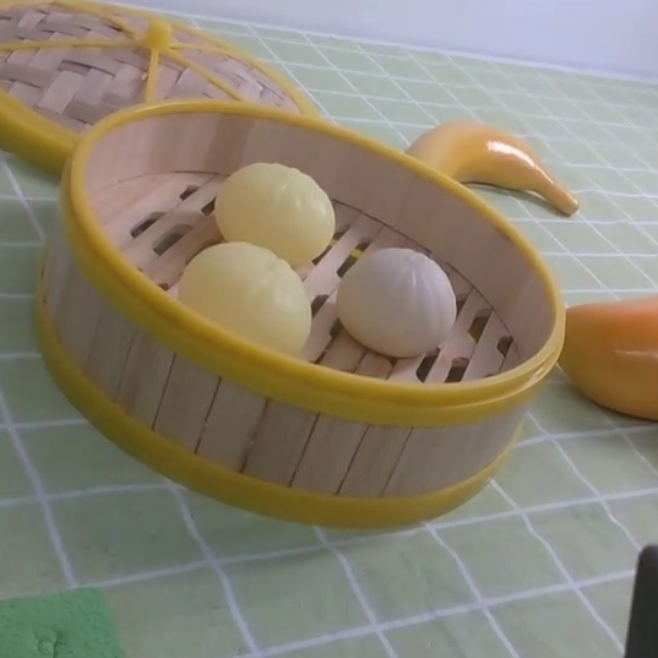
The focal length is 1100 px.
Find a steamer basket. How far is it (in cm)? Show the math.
Position in the image: (341, 435)
Endpoints: (61, 221), (523, 416)
Apparent size = sqrt((523 - 61)**2 + (416 - 221)**2) = 501 px
Real size ~ 19.1 cm
Distance = focal length * real size / apparent size = 1100 * 19.1 / 501 = 41.9 cm
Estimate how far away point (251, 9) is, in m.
0.819
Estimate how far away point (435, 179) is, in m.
0.540
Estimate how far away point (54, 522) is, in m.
0.369
